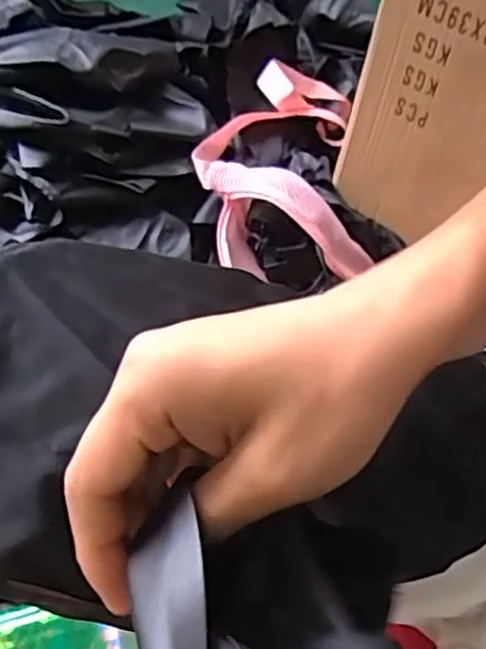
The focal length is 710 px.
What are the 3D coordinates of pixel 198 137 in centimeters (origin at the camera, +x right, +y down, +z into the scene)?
(-5.4, -21.3, 90.3)

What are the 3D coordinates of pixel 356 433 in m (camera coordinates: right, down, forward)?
(0.036, 0.036, 0.223)

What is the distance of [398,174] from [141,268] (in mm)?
524

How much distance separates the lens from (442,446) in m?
0.377

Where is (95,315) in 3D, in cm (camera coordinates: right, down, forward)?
(-7.6, -0.2, 37.3)

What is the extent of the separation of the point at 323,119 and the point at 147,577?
864mm

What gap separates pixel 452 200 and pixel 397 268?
0.606 metres

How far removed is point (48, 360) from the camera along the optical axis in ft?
1.181

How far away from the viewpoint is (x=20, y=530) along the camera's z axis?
13.30 inches

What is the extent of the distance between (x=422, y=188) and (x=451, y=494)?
0.525 meters

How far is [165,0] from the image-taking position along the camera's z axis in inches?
51.30

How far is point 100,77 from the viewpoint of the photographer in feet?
2.814

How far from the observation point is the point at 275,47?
98.5 cm

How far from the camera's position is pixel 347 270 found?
0.854 meters

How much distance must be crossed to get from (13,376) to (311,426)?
0.194 m

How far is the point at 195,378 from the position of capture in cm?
21.5

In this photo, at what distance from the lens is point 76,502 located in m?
0.222

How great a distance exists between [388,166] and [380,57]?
119 millimetres
